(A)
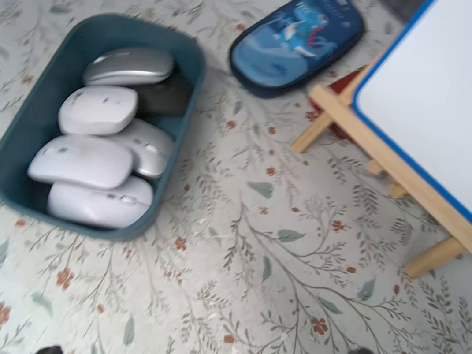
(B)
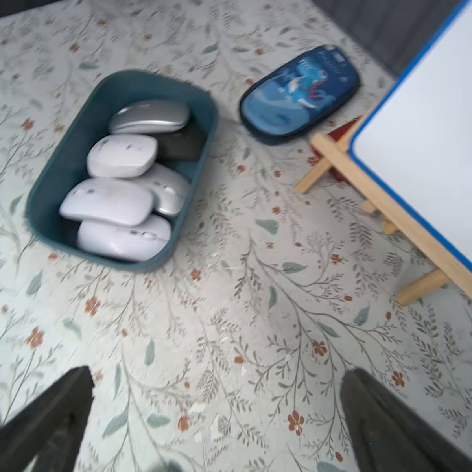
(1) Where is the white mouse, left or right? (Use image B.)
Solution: left
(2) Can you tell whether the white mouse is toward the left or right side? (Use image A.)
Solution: left
